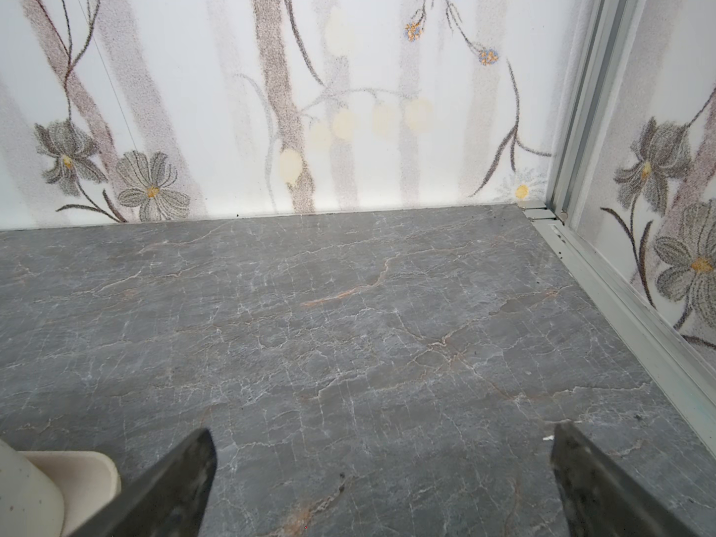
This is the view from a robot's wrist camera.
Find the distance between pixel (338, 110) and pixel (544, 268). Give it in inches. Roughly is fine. ~12 inches
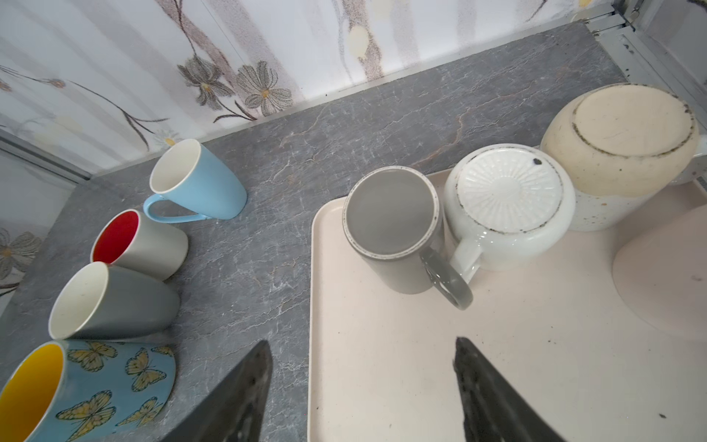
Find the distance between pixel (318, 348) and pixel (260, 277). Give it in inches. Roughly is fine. ~5 inches
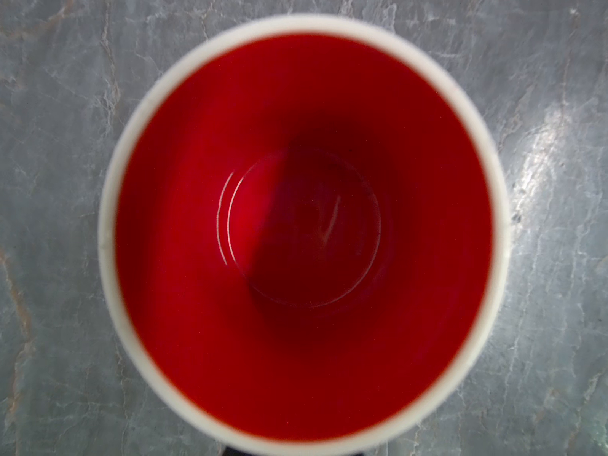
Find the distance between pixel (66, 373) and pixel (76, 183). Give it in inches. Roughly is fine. ~4 inches
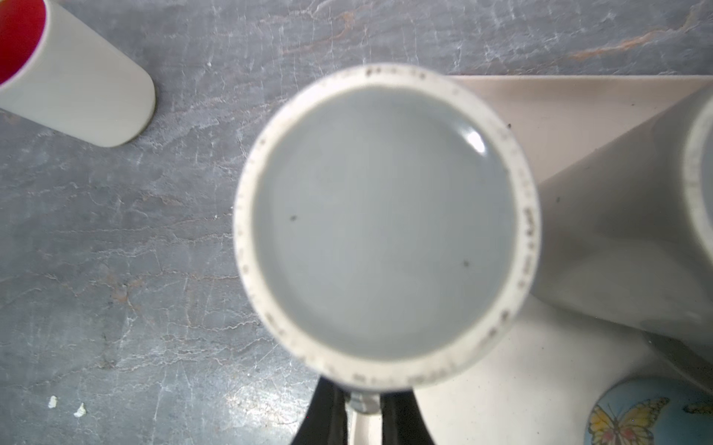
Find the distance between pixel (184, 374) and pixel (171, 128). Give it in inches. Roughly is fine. ~8 inches
